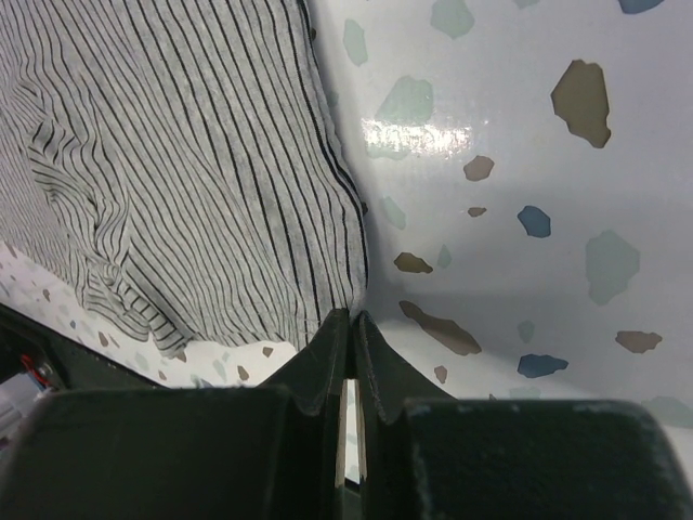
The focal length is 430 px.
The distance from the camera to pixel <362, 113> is 12.4 cm.
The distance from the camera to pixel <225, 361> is 24.6 cm.
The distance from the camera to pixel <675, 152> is 9.0 cm.
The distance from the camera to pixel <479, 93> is 10.5 cm.
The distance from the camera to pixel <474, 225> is 12.3 cm.
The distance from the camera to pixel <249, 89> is 13.9 cm.
